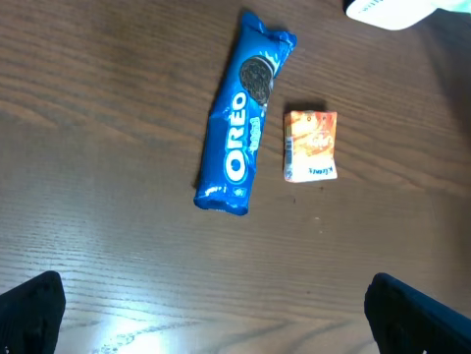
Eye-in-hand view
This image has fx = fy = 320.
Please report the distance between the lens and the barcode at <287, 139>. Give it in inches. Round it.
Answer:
13 inches.
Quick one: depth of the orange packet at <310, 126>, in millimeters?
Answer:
331 millimeters.
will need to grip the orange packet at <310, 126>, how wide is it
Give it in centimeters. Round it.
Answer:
5 centimeters.
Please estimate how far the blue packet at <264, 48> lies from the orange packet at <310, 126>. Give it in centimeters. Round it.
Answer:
9 centimeters.
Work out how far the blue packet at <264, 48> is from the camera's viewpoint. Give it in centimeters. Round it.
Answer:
31 centimeters.
